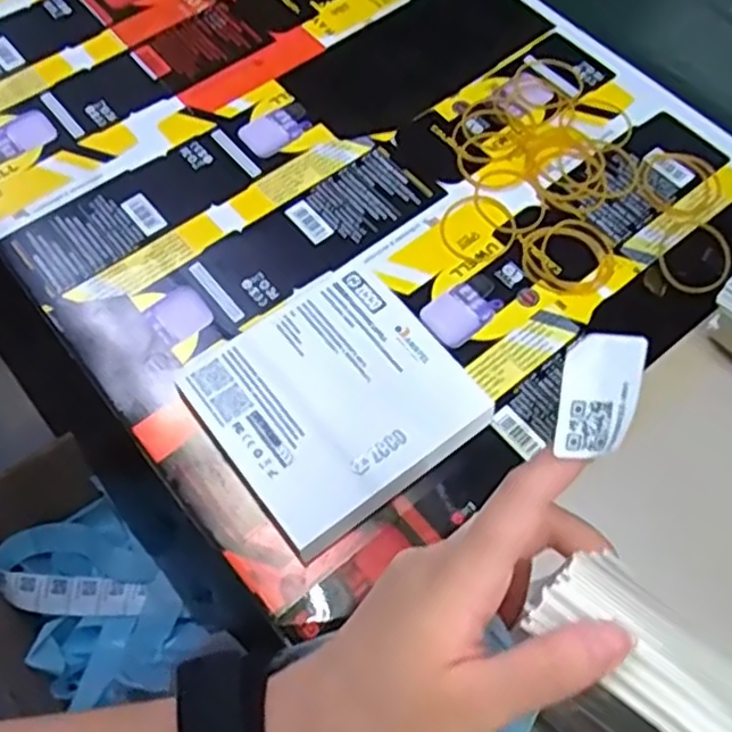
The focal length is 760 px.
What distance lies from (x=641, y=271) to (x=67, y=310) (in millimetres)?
327

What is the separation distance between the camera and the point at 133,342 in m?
0.416

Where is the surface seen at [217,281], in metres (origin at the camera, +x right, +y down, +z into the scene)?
(-0.084, -0.048, 0.435)

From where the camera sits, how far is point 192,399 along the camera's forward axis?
384mm

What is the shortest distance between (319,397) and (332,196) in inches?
5.69

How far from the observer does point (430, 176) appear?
1.554ft

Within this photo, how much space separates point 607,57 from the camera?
1.710 feet

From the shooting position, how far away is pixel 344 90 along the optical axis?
50.9cm

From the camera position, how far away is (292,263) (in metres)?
0.442

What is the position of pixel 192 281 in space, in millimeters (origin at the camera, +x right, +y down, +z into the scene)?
(-99, -48, 435)

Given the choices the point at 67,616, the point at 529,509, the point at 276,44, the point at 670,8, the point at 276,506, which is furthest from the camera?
the point at 67,616

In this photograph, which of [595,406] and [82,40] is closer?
[595,406]

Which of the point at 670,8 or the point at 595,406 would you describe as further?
the point at 670,8

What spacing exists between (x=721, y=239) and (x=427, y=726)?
346mm

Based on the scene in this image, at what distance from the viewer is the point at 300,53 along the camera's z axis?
524 mm

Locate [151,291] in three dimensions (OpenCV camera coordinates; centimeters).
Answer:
(-12.2, -4.2, 43.4)

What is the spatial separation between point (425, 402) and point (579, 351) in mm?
156

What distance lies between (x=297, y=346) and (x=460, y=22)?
0.290 metres

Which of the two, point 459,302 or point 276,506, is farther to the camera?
point 459,302

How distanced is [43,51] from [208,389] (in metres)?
0.307

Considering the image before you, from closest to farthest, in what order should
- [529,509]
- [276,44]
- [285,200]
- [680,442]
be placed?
[529,509] < [680,442] < [285,200] < [276,44]

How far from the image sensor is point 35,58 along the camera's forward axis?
1.722 feet

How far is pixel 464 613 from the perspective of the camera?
229 mm
